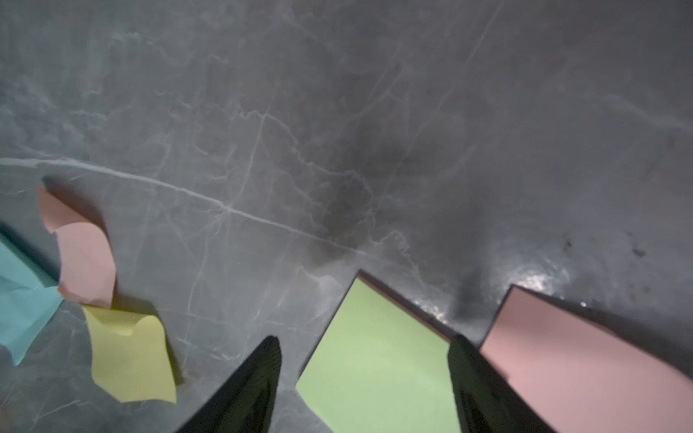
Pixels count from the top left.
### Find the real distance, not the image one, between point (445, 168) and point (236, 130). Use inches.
3.8 inches

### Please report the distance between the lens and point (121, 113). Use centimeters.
13.2 centimeters

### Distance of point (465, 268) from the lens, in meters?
0.100 meters

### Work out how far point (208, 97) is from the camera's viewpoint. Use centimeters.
11.5 centimeters

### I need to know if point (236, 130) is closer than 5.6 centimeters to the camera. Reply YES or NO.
NO

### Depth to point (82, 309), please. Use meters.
0.181 meters

